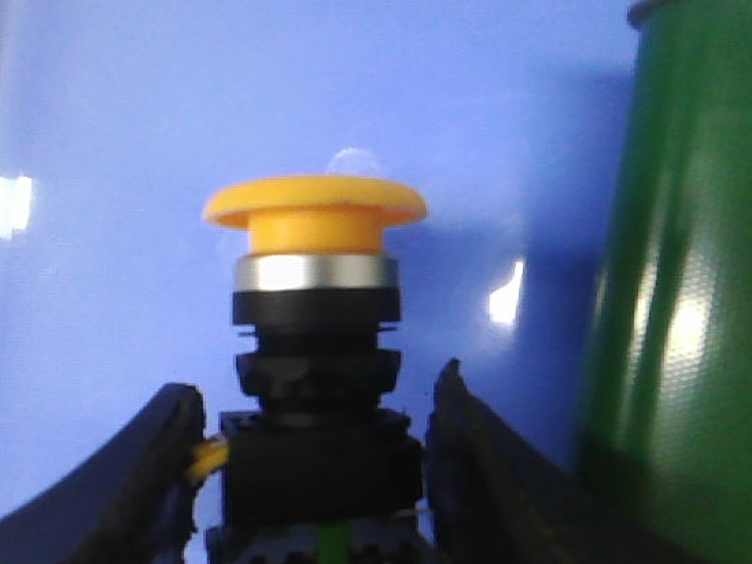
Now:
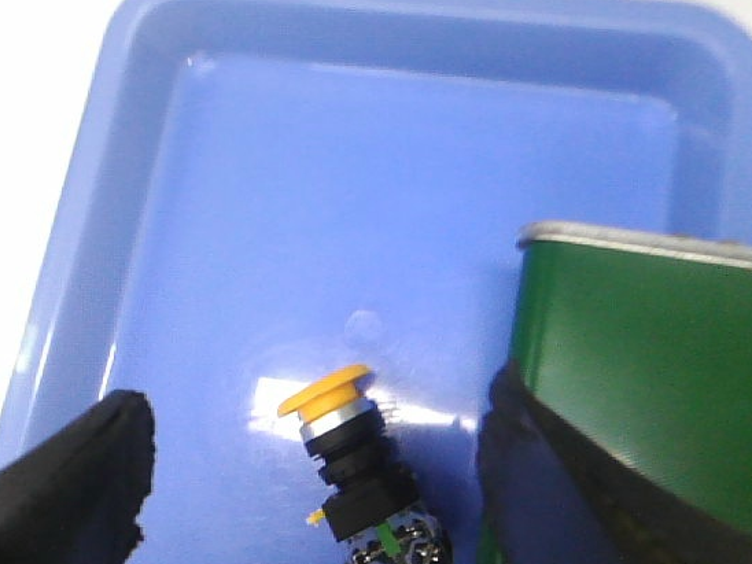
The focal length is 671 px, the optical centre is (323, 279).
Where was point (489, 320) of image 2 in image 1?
[543, 156]
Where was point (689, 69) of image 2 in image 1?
out of view
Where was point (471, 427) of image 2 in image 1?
[511, 320]
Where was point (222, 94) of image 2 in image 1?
out of view
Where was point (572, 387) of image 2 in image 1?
[730, 277]
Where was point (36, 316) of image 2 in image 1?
out of view
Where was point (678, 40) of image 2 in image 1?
out of view
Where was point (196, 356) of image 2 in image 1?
[103, 226]
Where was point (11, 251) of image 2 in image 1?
out of view
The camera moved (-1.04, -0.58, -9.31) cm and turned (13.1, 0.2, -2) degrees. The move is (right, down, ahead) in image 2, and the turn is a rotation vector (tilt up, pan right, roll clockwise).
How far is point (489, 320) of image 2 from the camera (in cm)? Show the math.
Same point in image 1: (543, 156)
Lens distortion: small
With the camera's turn undone = (543, 156) rotated by (-13.1, -0.2, 2) degrees = (539, 318)
Shift in x = 539 - 489 = 50 px
Pixels from centre = 539 - 323 = 216 px
Depth = (focal length · move right - pixels from centre · move ahead) / shift = (671 · (-1.04) - 216 · (-9.31)) / 50 = (-697.84 - (-2010.96)) / 50 = 1313.12 / 50 = 26.3 cm
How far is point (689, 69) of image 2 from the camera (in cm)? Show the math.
Same point in image 1: out of view, so can't triangulate
Depth ≈ 25.3 cm
